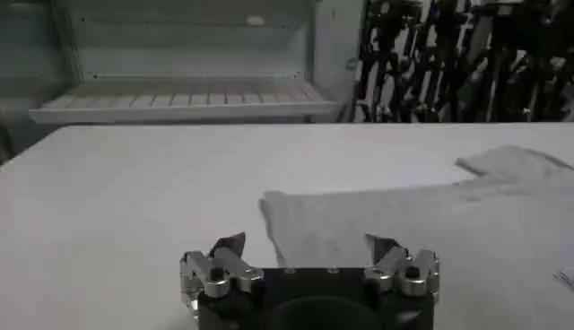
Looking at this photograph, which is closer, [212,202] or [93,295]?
[93,295]

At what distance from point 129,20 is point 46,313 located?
1163 millimetres

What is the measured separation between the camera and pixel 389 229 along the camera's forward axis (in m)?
0.35

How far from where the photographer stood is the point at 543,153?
566 mm

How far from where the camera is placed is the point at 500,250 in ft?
1.08

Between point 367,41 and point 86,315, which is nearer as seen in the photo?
point 86,315

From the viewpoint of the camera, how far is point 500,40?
123.5 cm

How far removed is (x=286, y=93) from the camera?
112.1 centimetres

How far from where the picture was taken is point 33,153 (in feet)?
1.53

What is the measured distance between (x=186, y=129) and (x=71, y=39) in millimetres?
865

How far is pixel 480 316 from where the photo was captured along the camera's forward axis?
252 mm

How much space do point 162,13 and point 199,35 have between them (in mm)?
148

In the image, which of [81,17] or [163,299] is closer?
[163,299]

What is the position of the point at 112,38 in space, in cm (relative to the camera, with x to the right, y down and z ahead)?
(-66.5, -49.6, 111.2)

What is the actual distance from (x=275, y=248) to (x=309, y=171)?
0.593 ft

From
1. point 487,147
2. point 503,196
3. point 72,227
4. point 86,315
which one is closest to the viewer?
point 86,315

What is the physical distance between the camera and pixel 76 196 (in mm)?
376

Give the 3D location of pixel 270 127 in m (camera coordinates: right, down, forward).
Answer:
(-0.037, -0.086, 0.622)

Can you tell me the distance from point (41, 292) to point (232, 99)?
0.85 m

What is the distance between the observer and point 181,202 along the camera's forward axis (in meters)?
0.38

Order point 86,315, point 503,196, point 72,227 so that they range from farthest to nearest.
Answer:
point 503,196
point 72,227
point 86,315

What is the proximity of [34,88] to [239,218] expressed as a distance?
94.9cm

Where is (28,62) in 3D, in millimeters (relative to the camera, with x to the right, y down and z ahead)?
(-782, -321, 886)
